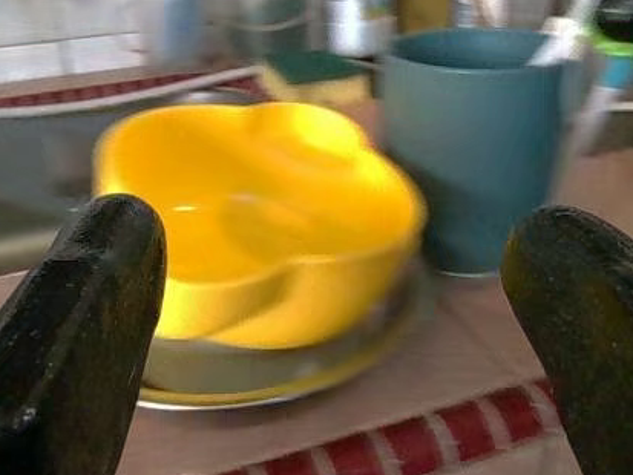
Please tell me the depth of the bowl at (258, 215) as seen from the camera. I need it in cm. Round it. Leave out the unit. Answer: 27
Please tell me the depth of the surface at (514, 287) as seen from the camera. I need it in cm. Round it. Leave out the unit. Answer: 10
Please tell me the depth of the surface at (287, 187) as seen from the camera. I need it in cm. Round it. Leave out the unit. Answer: 27
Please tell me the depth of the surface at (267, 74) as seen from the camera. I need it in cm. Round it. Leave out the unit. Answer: 54
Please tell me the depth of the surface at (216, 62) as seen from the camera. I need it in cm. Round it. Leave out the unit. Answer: 62
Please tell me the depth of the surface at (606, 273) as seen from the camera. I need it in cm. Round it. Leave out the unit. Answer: 8
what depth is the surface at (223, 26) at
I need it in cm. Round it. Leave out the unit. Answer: 59
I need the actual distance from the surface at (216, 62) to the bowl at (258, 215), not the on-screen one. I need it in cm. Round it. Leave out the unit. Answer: 40
